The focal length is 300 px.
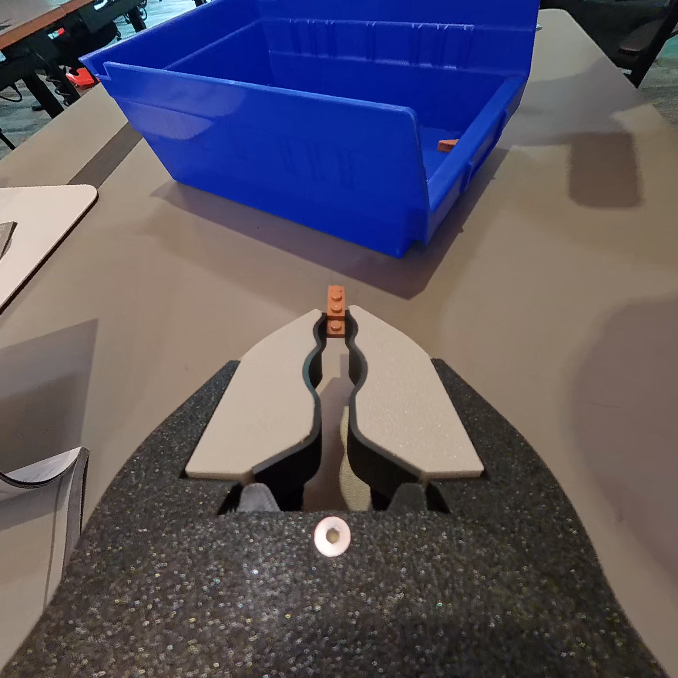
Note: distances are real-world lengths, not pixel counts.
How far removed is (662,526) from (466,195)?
9.39 inches

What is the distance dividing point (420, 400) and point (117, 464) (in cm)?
17.6

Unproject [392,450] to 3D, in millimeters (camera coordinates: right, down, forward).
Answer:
(12, 25, 68)

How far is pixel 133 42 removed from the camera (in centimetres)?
24.3

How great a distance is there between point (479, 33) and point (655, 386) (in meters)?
0.291

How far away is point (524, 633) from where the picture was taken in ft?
0.134

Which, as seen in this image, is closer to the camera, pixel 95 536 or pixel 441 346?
pixel 95 536

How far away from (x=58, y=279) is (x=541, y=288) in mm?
376

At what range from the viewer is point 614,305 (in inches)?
7.33

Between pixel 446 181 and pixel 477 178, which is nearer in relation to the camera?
pixel 446 181

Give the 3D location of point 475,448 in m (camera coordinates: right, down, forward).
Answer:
(0.031, 0.025, 0.069)

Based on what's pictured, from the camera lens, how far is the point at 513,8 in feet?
0.725

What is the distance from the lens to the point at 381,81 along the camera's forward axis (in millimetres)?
301

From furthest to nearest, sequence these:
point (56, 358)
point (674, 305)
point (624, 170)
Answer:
point (624, 170) > point (56, 358) > point (674, 305)

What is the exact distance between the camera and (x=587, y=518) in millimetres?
134

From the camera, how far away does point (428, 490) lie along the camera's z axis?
0.206 feet

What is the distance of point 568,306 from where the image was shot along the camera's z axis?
18.9 cm

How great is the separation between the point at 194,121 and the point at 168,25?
0.137m

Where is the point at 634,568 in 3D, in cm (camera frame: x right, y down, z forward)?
(12.0, 9.3, 12.4)

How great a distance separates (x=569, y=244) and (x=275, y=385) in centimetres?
23.9

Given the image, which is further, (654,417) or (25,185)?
(25,185)

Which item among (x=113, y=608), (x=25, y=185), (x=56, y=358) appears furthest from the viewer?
(x=25, y=185)

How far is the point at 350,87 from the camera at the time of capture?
319mm
